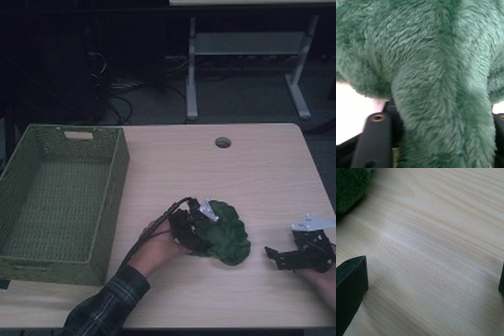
sensor-to-spot at (428, 204) distance: 0.134 metres
the spot at (349, 224) range from camera: 0.124 metres
distance from the spot at (502, 294) to the spot at (353, 258): 0.091 metres
extra camera distance the spot at (338, 227) compared to the spot at (353, 258): 0.042 metres
the spot at (428, 209) or the spot at (502, 294) in front: The spot at (502, 294)
range to the spot at (444, 227): 0.123 metres
